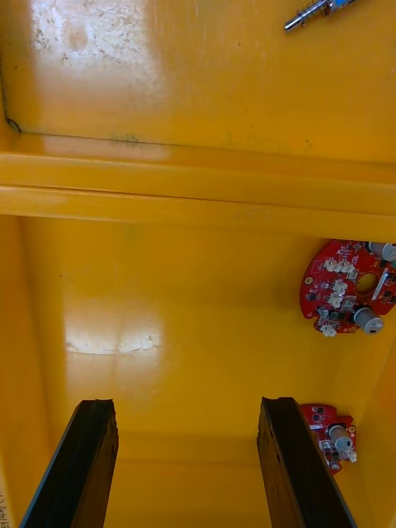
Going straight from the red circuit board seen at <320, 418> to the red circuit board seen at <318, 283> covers 15.3 centimeters.
